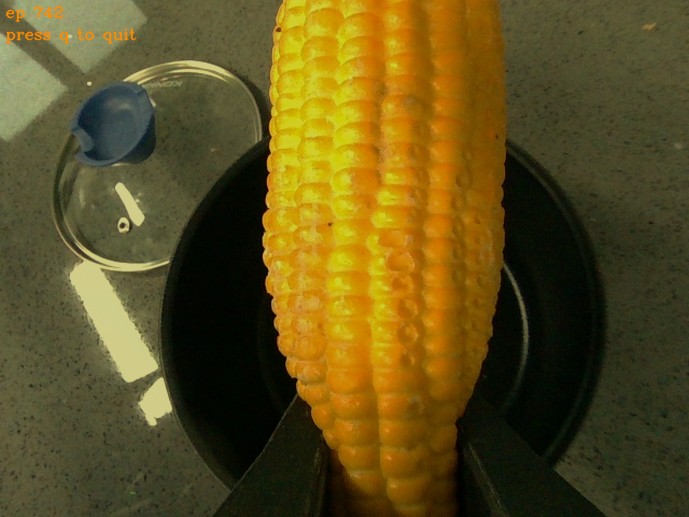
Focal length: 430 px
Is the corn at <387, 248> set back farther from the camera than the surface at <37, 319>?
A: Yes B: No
B
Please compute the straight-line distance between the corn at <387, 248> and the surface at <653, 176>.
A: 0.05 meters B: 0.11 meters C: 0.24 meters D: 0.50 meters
C
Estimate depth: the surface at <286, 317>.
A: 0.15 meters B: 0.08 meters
B
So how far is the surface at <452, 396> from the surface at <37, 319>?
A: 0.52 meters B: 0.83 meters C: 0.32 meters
C
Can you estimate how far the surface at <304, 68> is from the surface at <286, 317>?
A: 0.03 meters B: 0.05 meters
B
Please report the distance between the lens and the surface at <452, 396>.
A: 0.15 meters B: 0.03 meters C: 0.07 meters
C
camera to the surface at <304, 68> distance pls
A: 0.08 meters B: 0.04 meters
A
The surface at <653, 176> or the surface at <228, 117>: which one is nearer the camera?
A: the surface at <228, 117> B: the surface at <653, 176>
B
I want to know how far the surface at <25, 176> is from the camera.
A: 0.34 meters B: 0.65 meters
A
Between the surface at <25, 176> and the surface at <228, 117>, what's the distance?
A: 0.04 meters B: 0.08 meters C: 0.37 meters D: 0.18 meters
D
